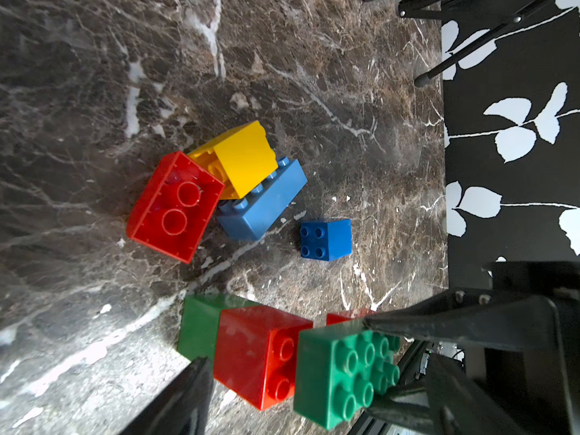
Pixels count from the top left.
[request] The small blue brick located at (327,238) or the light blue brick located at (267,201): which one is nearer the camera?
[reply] The light blue brick
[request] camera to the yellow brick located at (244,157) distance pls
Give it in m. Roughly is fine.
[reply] About 0.17 metres
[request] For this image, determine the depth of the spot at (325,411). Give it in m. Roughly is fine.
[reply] About 0.11 metres
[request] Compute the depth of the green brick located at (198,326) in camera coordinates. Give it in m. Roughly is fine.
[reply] About 0.16 metres
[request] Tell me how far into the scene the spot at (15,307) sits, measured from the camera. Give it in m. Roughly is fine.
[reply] About 0.12 metres
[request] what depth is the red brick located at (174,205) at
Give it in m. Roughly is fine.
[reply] About 0.15 metres
